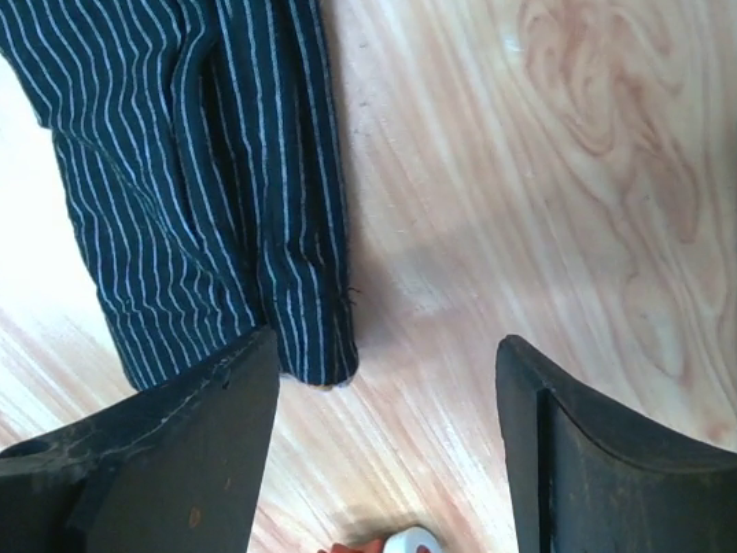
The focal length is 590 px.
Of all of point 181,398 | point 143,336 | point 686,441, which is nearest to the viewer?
point 686,441

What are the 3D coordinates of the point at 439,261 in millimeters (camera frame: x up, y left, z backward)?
(5, -23, -188)

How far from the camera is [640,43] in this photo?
0.140 m

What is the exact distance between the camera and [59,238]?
21.9cm

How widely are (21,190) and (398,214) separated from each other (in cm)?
13.3

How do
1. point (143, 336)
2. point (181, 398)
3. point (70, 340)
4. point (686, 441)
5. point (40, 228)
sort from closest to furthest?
point (686, 441)
point (181, 398)
point (143, 336)
point (40, 228)
point (70, 340)

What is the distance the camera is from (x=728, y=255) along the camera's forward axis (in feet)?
0.538

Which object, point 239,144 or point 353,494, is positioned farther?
point 353,494

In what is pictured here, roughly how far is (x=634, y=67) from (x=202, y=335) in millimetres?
145

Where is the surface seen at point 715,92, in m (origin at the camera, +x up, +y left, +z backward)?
(0.047, -0.088, -0.142)

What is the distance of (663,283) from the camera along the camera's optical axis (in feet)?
0.569

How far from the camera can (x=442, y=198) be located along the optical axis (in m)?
0.176

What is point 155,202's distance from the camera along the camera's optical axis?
0.542ft

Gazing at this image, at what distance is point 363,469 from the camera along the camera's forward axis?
0.830 ft

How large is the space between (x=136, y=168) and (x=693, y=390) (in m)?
0.188

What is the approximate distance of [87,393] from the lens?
26.5 centimetres

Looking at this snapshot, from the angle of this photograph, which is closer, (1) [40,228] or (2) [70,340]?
(1) [40,228]

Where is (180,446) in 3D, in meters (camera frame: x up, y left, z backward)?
(-0.025, 0.027, -0.087)

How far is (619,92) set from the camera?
148 mm

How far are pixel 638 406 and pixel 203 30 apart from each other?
0.592 feet

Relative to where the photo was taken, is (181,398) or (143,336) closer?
(181,398)

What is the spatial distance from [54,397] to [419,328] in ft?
0.577

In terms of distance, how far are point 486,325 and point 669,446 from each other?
0.416ft
